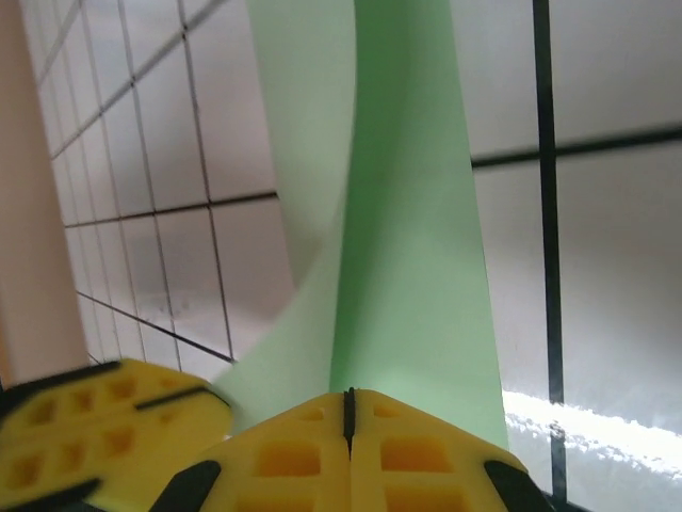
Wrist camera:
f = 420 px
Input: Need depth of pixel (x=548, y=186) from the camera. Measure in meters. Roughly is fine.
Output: approx. 0.11 m
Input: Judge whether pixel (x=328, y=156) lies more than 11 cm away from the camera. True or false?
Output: true
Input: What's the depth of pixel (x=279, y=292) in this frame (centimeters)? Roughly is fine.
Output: approx. 21 cm
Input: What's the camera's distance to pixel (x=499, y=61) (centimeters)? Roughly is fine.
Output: approx. 11 cm
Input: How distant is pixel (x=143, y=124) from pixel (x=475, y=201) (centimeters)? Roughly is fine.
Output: approx. 28 cm
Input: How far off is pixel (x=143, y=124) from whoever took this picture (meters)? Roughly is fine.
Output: approx. 0.32 m
